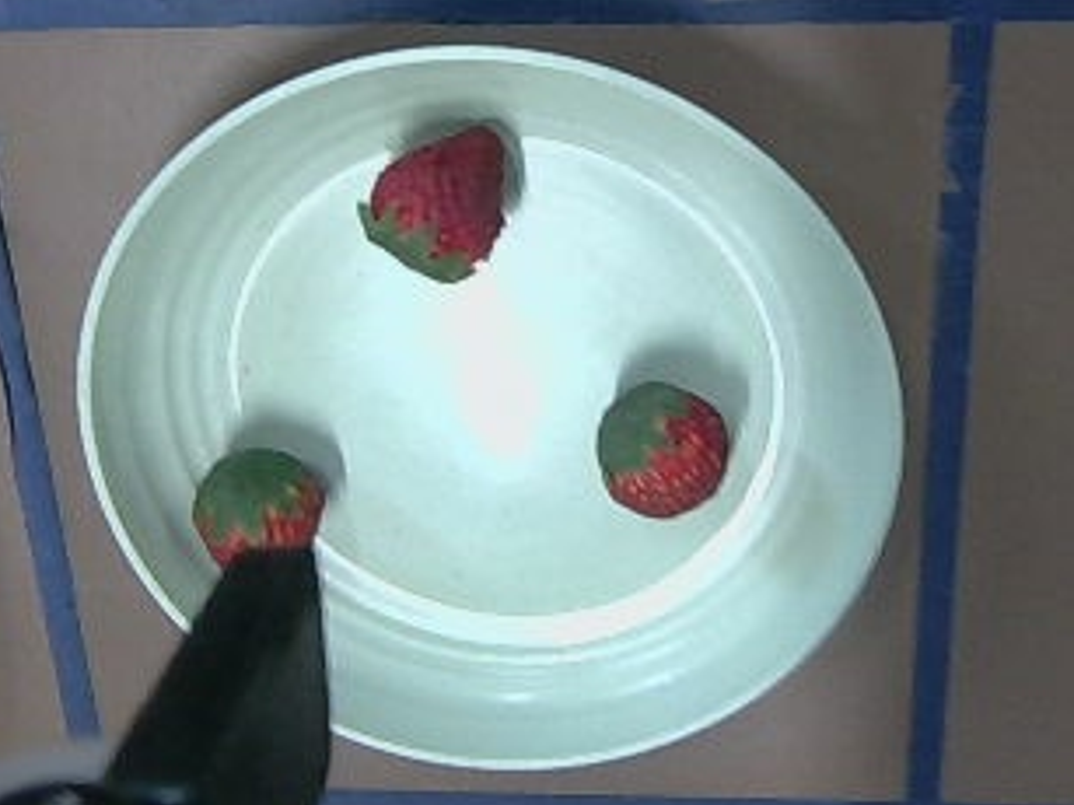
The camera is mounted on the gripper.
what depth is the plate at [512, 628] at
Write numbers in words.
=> Seventeen inches
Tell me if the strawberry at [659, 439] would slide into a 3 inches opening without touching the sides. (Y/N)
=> Y
